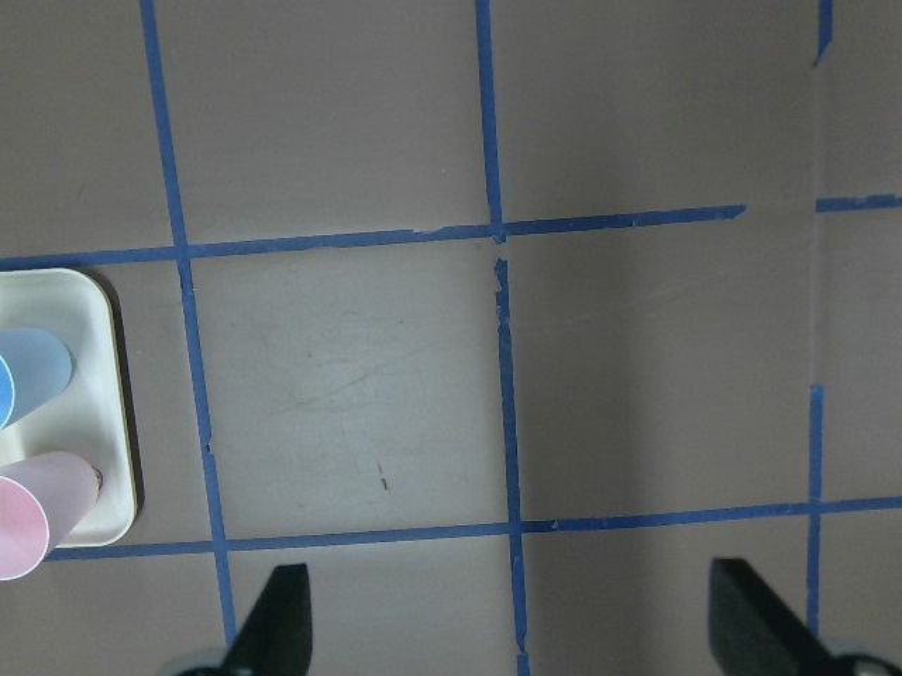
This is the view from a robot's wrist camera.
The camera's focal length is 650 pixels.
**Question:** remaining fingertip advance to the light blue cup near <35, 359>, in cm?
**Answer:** 30.0 centimeters

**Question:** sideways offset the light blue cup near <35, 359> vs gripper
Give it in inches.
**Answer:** 12.2 inches left

